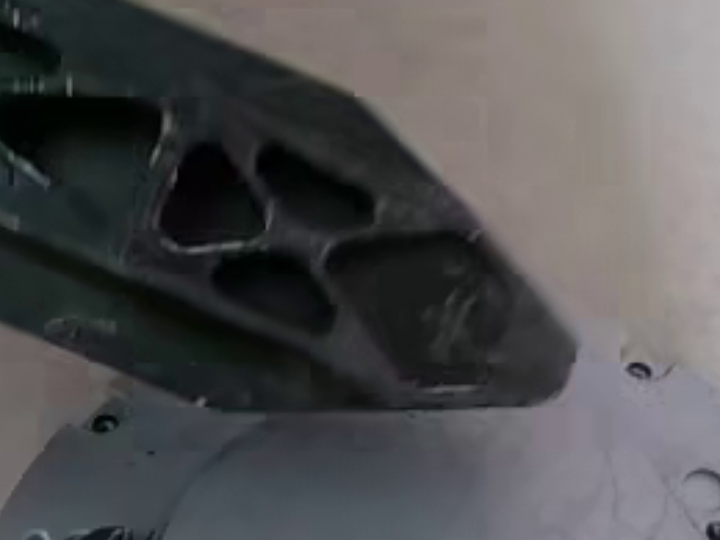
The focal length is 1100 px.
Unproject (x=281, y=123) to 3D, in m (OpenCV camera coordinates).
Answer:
(-0.006, -0.010, 0.079)

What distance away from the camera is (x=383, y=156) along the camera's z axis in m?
0.082

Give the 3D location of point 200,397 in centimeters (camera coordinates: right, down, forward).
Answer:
(-1.3, 1.1, 9.0)

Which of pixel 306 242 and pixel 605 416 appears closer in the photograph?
pixel 306 242

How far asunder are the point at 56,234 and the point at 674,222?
11.9 cm

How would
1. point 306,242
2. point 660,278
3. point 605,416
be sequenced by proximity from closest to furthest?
1. point 306,242
2. point 605,416
3. point 660,278

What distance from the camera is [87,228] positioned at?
78mm

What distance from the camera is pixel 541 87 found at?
190 millimetres

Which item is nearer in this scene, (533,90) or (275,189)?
(275,189)

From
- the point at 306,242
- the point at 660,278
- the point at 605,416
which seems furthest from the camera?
the point at 660,278

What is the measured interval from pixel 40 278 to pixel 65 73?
1.5 cm

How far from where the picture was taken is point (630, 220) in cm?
17.4

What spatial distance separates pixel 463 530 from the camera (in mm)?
100

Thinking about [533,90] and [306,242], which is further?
[533,90]

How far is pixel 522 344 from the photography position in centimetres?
9.1

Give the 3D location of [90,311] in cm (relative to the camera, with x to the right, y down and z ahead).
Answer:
(-2.1, 0.3, 8.3)

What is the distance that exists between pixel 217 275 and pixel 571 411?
45 mm

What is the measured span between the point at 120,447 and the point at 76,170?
0.042 metres

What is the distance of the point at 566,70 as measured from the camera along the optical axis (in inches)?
7.60

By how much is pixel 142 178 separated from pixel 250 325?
0.53 inches

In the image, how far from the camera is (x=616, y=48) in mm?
197

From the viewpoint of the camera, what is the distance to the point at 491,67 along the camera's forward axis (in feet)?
0.631
